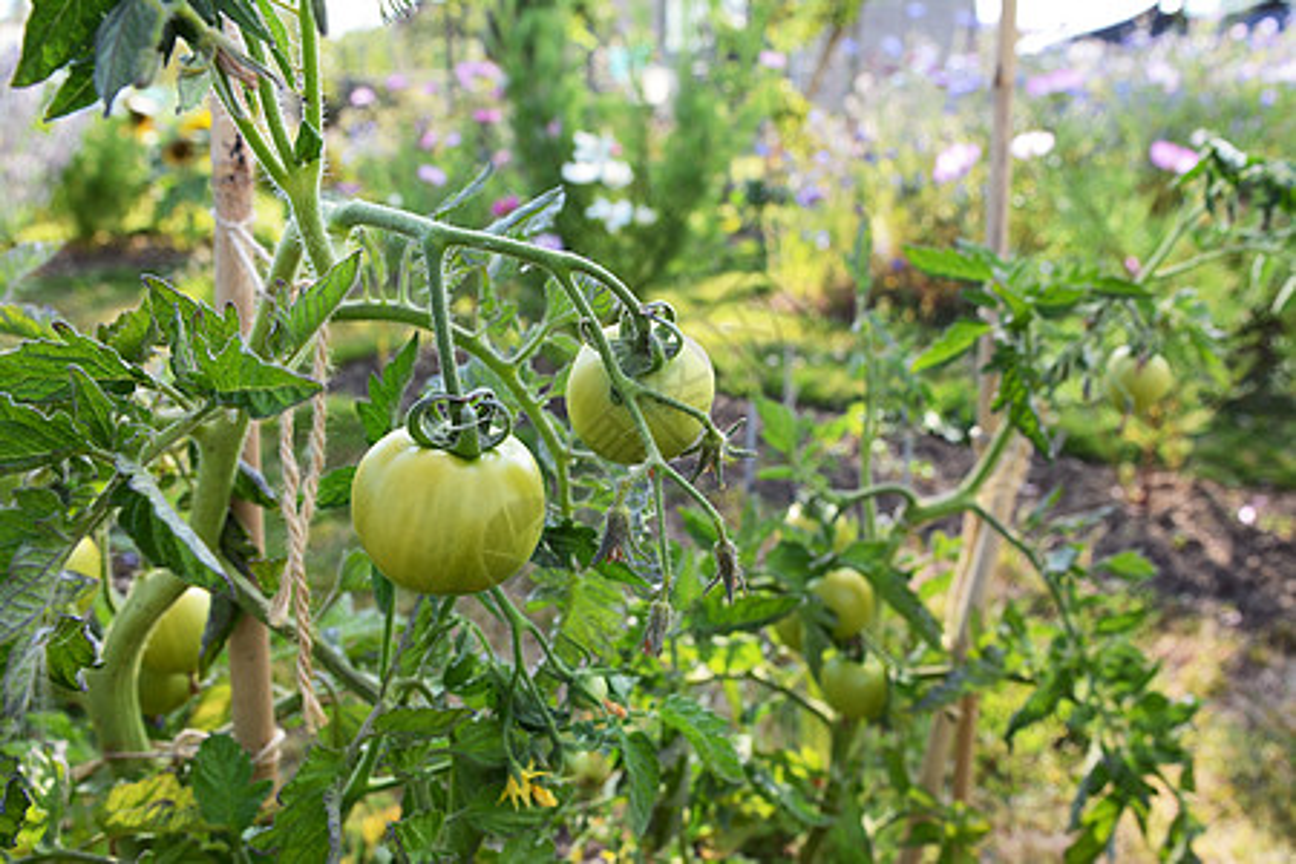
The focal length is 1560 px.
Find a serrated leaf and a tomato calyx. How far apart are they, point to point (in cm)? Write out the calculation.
Serrated leaf: pixel (165, 531), depth ~ 54.1 cm
Tomato calyx: pixel (459, 421), depth ~ 56.0 cm
Offset in the image plane ~ 10.7 cm
Depth offset = 56.0 - 54.1 = 1.9 cm
Total distance = sqrt(offset in the image plane**2 + depth offset**2) = sqrt(10.7**2 + 1.9**2) = 10.9 cm
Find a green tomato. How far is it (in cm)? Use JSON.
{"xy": [447, 514], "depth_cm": 55.4}
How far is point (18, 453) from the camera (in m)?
0.555
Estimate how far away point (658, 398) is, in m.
0.585
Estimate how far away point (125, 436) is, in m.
0.579
